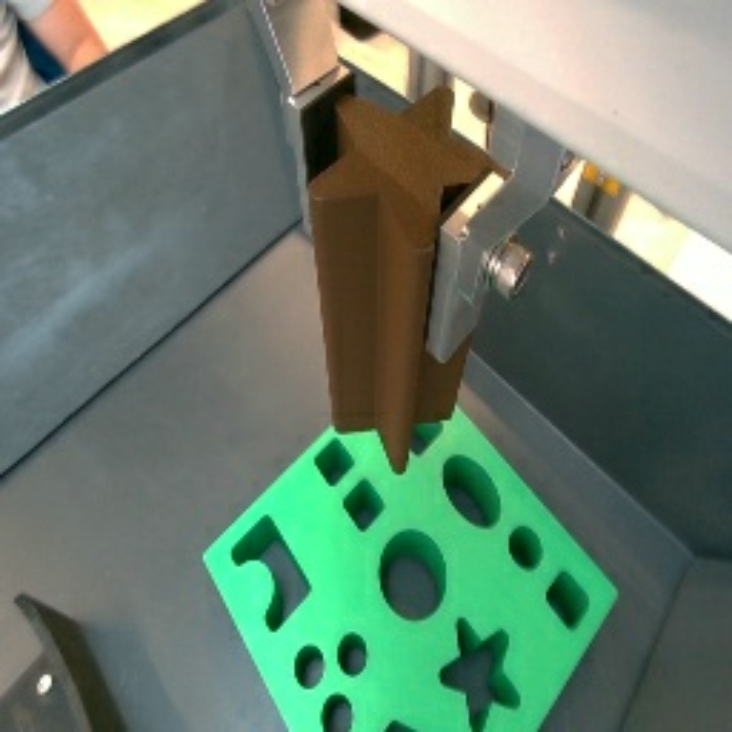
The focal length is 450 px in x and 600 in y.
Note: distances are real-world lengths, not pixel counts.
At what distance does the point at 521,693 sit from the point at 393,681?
0.091m

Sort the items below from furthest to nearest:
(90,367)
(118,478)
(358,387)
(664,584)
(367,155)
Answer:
(90,367) → (118,478) → (664,584) → (358,387) → (367,155)

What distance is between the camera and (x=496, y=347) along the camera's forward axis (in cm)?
47.4

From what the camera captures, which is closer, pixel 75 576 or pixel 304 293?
pixel 75 576

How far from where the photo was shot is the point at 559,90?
72 mm

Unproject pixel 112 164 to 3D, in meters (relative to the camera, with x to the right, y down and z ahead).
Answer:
(-0.252, -0.155, 0.455)

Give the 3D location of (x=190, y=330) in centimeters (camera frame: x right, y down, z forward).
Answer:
(-19.8, -3.1, 52.6)

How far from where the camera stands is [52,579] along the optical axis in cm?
40.1

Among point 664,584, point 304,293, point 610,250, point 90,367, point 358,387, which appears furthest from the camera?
point 304,293

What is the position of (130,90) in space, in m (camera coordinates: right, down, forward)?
(-0.232, -0.211, 0.450)

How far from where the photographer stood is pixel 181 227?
515 millimetres

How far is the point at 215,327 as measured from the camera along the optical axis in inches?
20.79

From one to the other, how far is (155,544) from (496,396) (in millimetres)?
357

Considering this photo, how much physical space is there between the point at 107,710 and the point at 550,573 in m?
0.352

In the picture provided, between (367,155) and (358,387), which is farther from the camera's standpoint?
(358,387)

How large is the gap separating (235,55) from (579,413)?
18.87 inches

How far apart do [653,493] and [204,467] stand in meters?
0.428

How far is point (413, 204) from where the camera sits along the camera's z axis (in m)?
0.115

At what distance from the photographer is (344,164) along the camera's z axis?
4.87 inches

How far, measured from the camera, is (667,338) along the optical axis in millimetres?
340

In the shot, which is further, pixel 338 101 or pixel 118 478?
pixel 118 478

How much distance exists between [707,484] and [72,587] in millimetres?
552

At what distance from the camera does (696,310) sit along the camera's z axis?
1.041 feet
